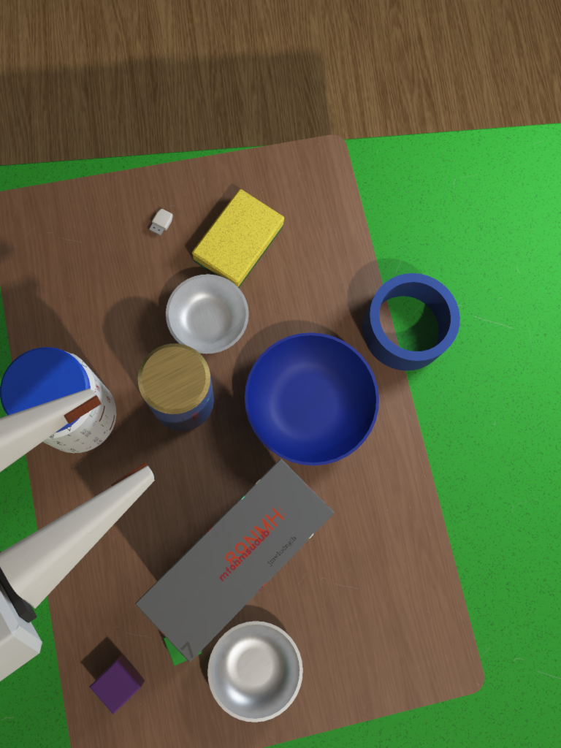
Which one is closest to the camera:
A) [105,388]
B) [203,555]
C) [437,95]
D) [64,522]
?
[64,522]

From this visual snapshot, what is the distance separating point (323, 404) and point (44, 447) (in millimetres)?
296

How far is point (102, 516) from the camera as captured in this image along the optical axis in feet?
1.41

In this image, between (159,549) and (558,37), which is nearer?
(159,549)

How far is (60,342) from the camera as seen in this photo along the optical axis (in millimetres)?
796

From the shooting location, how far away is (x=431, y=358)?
0.77m

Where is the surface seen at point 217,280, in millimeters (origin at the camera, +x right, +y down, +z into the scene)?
(-68, -101, 798)

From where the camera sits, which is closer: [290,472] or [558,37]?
[290,472]

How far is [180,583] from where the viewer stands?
563 millimetres

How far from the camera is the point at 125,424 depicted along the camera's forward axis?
782mm

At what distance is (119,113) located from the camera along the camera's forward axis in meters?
1.87

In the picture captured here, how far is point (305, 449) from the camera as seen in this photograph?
2.540 ft

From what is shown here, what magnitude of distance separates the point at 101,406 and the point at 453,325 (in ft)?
1.21

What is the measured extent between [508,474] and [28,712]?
0.54m

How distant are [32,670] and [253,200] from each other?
1.760 ft

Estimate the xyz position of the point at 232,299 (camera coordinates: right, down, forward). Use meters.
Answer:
(-0.052, -0.082, 0.805)

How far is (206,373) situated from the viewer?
675 mm
